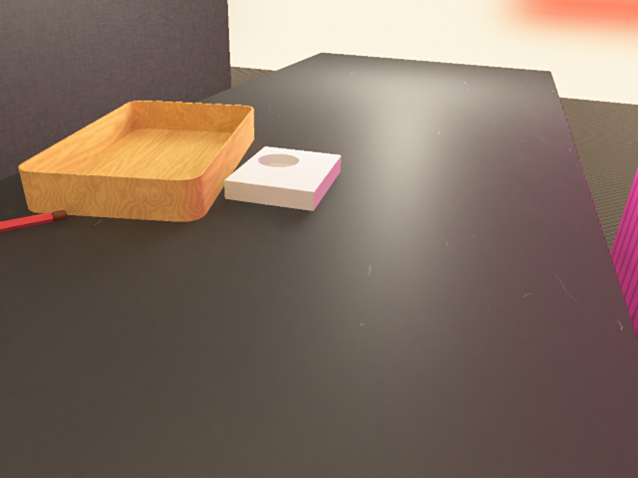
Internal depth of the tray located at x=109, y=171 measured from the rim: 3cm
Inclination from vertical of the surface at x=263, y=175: 90°
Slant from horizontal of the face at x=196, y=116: 90°
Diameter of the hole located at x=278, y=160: 4cm
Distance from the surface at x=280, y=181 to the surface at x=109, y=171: 18cm
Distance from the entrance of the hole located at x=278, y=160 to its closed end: 1cm
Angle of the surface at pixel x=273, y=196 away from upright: 0°
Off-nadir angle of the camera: 63°
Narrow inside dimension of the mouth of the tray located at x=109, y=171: 15cm
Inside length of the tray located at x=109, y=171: 25cm
